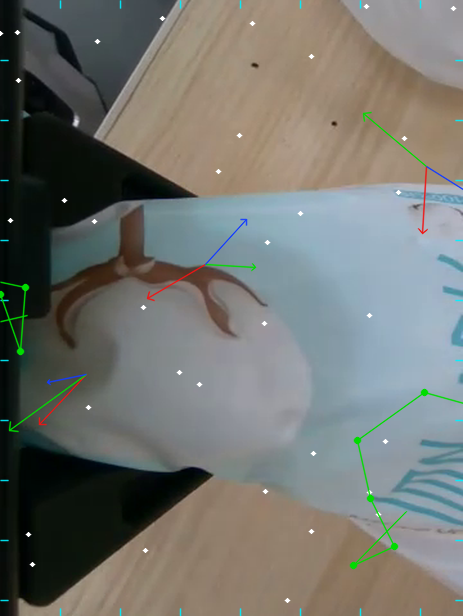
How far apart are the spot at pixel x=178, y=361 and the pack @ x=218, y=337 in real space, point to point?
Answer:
Looks like 0.8 cm.
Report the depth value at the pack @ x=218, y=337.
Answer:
The pack @ x=218, y=337 sits about 6.9 cm away.
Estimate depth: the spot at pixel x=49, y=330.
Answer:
It's 7.2 cm away.
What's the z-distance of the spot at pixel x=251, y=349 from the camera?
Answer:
7.0 cm, roughly.
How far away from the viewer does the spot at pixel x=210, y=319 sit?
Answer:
Maybe 6.9 cm.
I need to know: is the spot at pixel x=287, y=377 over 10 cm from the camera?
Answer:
no
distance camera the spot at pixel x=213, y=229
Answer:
Its depth is about 7.1 cm.
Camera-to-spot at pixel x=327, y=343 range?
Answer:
Approximately 7.1 cm.
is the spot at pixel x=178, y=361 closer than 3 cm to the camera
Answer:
no
